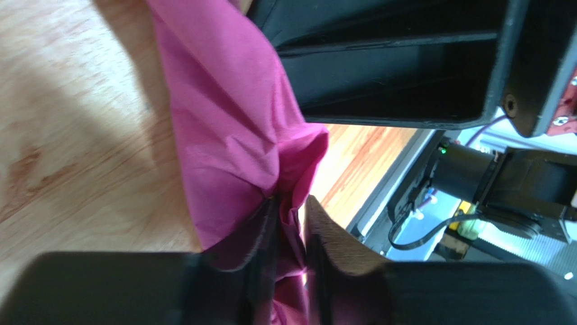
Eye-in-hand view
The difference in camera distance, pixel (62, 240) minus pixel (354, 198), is -16 centimeters.
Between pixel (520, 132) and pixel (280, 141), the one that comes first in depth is pixel (520, 132).
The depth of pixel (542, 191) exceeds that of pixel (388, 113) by 19 centimeters.
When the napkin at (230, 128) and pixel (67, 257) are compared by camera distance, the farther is the napkin at (230, 128).
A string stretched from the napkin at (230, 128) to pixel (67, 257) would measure 6 centimeters.
